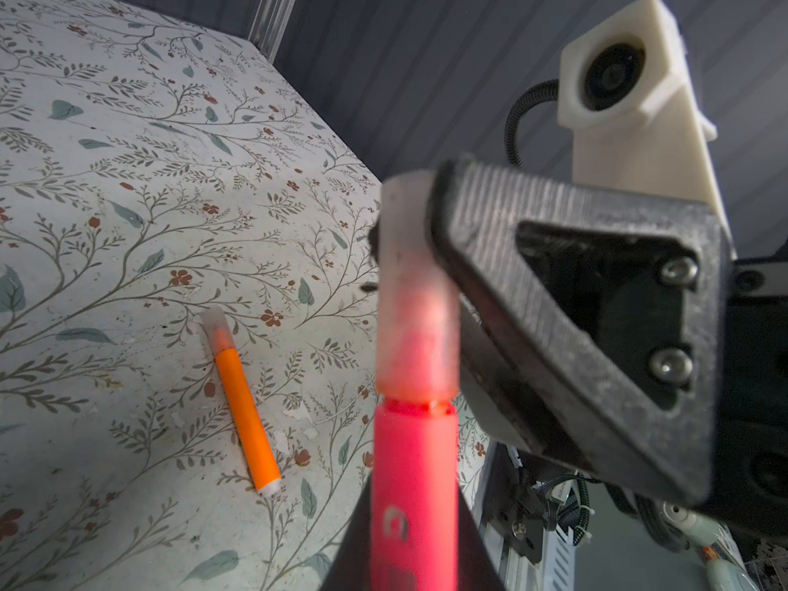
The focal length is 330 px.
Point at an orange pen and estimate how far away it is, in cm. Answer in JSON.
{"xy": [265, 473], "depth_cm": 21.3}
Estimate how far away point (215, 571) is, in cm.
18.2
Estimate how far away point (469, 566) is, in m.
0.065
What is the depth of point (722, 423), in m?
0.073
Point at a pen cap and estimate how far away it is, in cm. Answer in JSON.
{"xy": [213, 316], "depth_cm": 25.4}
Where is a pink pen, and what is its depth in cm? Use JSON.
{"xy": [413, 561], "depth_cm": 5.7}
